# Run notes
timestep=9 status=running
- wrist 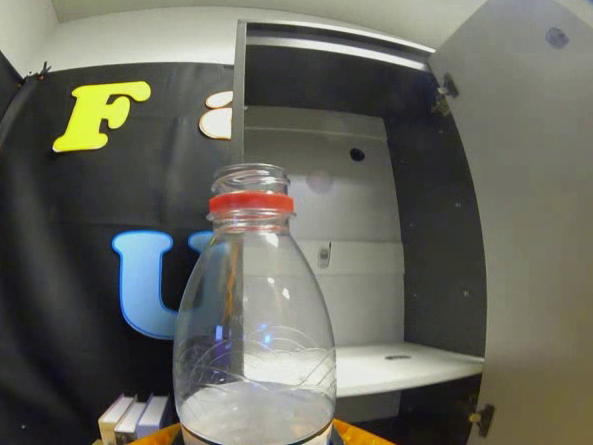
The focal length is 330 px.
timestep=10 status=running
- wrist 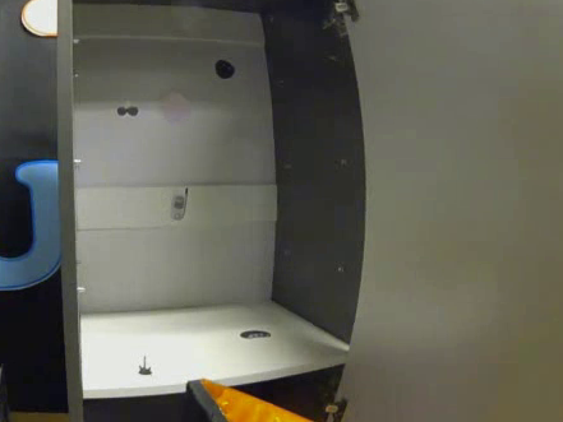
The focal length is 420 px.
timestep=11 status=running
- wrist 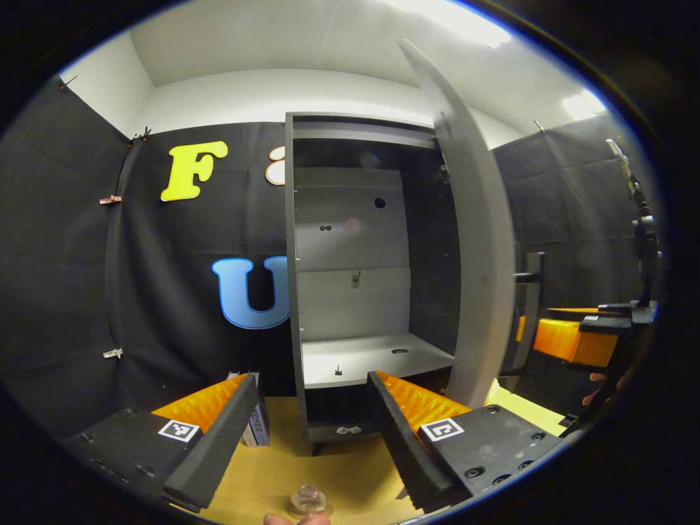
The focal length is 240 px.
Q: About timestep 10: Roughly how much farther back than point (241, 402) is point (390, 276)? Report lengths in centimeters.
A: 33.6 centimetres, approximately.
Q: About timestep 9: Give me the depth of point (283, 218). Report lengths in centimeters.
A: Its depth is about 11.2 centimetres.
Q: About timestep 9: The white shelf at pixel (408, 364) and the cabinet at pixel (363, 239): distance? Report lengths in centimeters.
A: Straight line: 34.2 centimetres.
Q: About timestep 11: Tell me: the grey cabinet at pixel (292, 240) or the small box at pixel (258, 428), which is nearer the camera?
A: The nearer one is the grey cabinet.
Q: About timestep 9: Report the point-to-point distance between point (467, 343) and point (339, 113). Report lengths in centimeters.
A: It comes to 65.5 centimetres.
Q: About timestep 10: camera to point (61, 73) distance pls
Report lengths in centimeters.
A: Point (61, 73) sits about 31.7 centimetres away.
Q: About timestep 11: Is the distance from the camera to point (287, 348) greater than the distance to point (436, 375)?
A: Yes.
